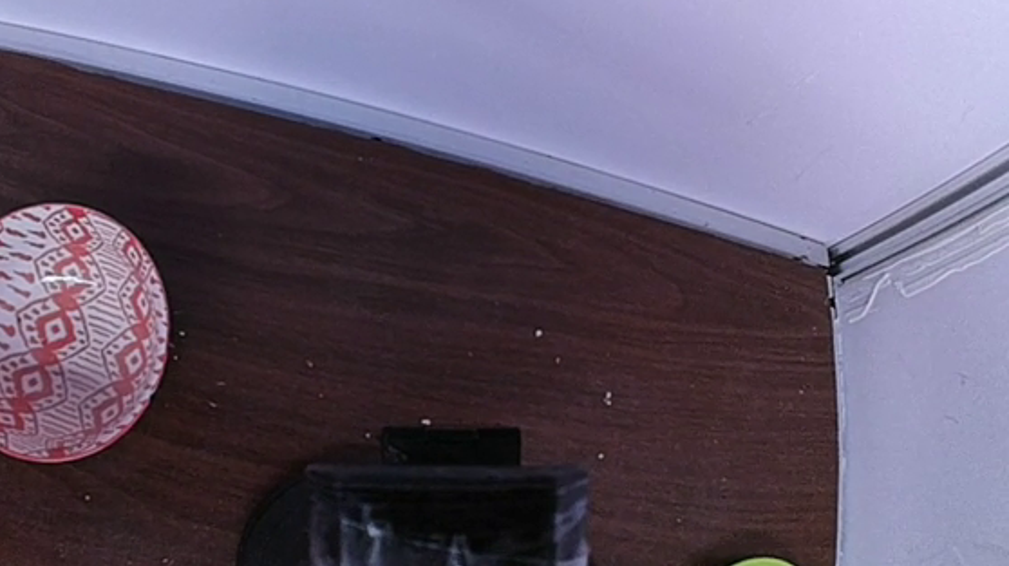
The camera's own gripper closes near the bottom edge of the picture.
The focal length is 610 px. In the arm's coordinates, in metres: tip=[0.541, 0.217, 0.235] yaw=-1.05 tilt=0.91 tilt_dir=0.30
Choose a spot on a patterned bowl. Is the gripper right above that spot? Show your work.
Patterned bowl: at (51, 320)
Spot straight below the gripper: (330, 520)
Offset right in the image ≈ -0.152 m
Offset up in the image ≈ 0.085 m
Image right, in the arm's axes = (cos(yaw), sin(yaw)) = (cos(-1.05), sin(-1.05)) = (0.498, -0.867)
Image up, in the arm's axes = (-sin(yaw), cos(yaw)) = (0.867, 0.498)
Move = offset right × image right + offset up × image up = -0.152 × (0.498, -0.867) + 0.085 × (0.867, 0.498) = (-0.002, 0.174) m
Goal = tip + move = (0.541, 0.217) + (-0.002, 0.174) = (0.539, 0.391) m
Length of the move = √((-0.002)² + 0.174²) = 0.174 m
Lined up (within 0.02 m)? 0.174 ≥ 0.02, so no
